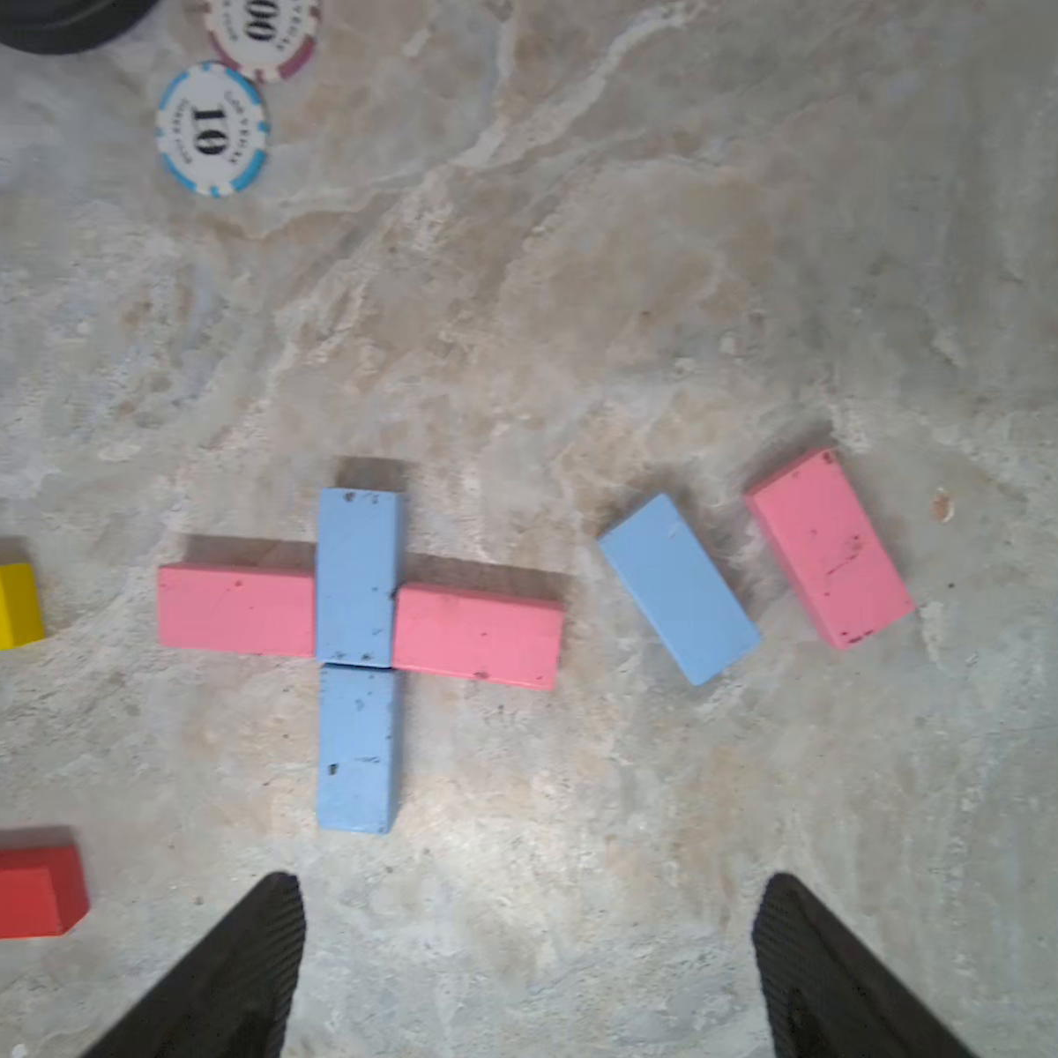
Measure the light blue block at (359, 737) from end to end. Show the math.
Real size ≈ 6.0 cm
Endpoints: (356, 831), (362, 669)
Size in the image = √((362 - 356)² + (831 - 669)²) = 162 px
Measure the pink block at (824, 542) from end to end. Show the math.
Real size ≈ 6.1 cm
Endpoints: (784, 468), (874, 631)
Size in the image = √((874 - 784)² + (631 - 468)²) = 186 px
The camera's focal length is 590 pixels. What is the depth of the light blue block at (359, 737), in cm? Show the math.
Distance = focal length × real size / size in the image = 590 × 6.0 / 162 = 21.9 cm
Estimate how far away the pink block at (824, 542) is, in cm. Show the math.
Distance = focal length × real size / size in the image = 590 × 6.1 / 186 = 19.3 cm
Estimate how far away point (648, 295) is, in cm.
21.1
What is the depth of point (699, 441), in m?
0.216
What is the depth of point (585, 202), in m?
0.209
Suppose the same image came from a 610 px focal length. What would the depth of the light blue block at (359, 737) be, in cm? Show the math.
Distance = focal length × real size / size in the image = 610 × 6.0 / 162 = 22.6 cm
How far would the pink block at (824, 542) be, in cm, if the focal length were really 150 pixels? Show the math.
Distance = focal length × real size / size in the image = 150 × 6.1 / 186 = 4.9 cm
